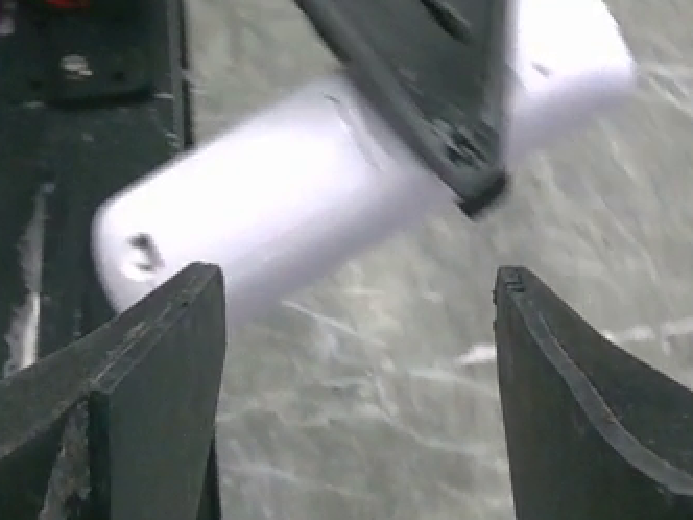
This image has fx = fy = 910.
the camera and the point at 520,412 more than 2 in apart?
yes

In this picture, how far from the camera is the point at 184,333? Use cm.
12.0

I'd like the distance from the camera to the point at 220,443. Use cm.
37.1

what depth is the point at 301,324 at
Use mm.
395

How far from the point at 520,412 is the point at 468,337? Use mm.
284

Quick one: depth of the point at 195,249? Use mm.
219

